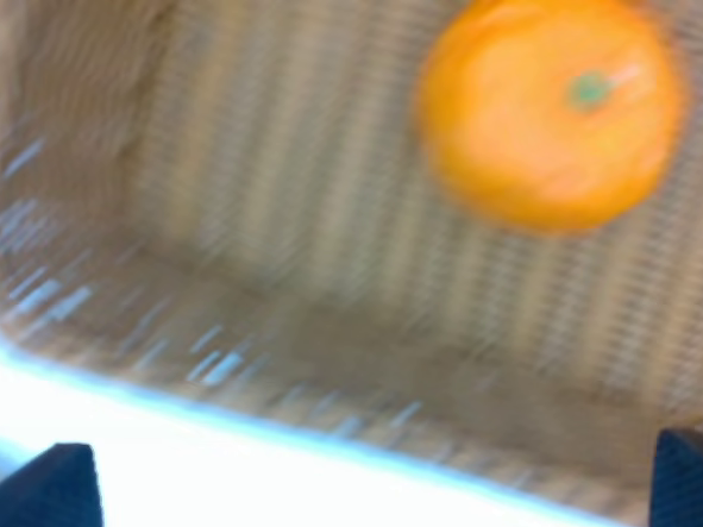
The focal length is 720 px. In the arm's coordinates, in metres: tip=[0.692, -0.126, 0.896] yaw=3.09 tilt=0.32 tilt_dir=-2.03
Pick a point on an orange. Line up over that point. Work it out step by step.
Orange: at (547, 113)
Spot straight below the gripper: (310, 355)
Error right in the picture ≈ 0.067 m
Error up in the picture ≈ 0.070 m
Picture right, in the arm's axes = (cos(yaw), sin(yaw)) = (cos(3.09), sin(3.09)) = (-0.999, 0.052)
Picture up, in the arm's axes = (-sin(yaw), cos(yaw)) = (-0.052, -0.999)
Move = error right * picture right + error up * picture up = 0.067 * (-0.999, 0.052) + 0.070 * (-0.052, -0.999) = (-0.071, -0.066) m
Goal = tip + move = (0.692, -0.126) + (-0.071, -0.066) = (0.621, -0.192) m
Distance to move = sqrt((-0.071)^2 + (-0.066)^2) = 0.097 m
Lined up before moving (within 0.02 m)? 0.097 >= 0.02, so no
